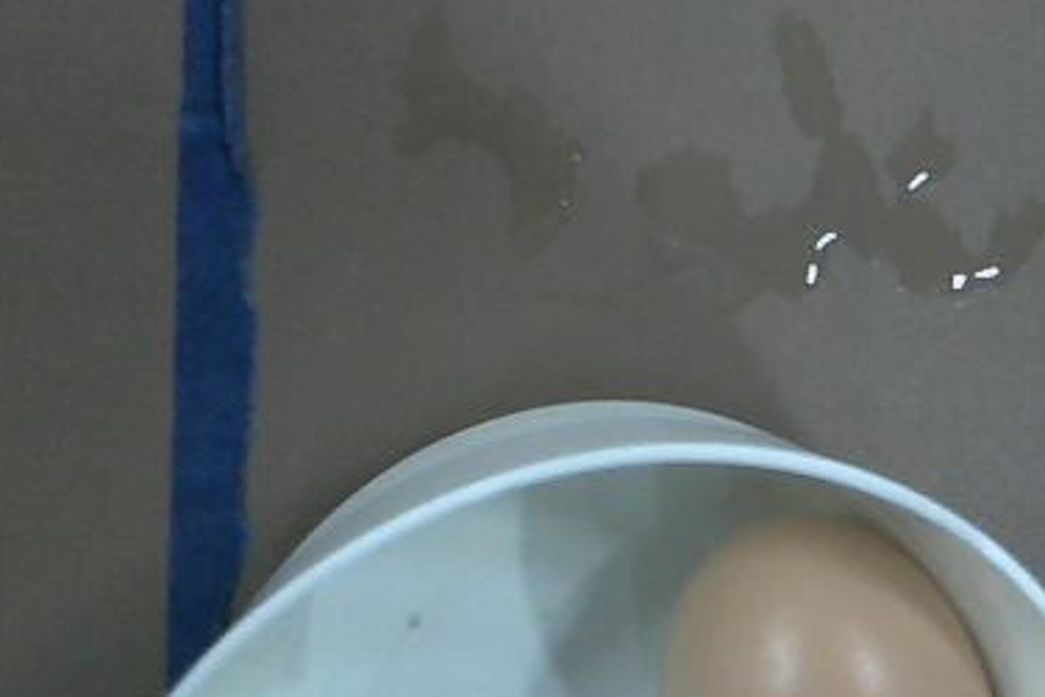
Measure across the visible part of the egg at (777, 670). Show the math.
True span ~ 4.2 cm
Opposite edges: (662, 670), (985, 670)
Apparent span = 985 - 662 = 323 px
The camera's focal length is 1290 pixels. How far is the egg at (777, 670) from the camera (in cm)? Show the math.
Distance from the camera = focal length * true span / apparent span = 1290 * 4.2 / 323 = 16.8 cm
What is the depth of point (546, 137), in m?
0.175
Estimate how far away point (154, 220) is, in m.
0.167
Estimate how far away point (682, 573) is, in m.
0.186
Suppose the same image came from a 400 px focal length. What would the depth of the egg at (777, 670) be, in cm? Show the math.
Distance from the camera = focal length * true span / apparent span = 400 * 4.2 / 323 = 5.2 cm
